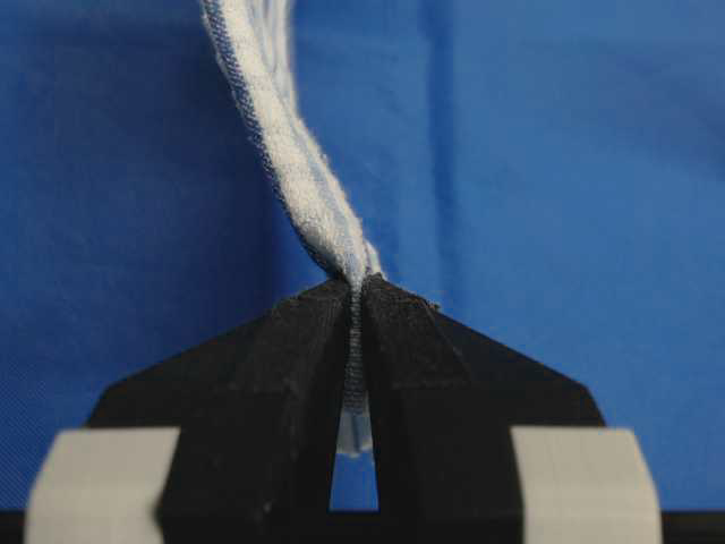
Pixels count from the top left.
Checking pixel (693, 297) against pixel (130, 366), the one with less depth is pixel (130, 366).
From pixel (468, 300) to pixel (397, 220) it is 4.6 cm.
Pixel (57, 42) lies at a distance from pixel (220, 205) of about 10.9 cm.
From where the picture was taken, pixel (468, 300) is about 30.6 cm away.
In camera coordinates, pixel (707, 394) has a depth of 30.9 cm.
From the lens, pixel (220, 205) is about 30.4 cm away.
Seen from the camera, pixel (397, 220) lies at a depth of 31.3 cm.
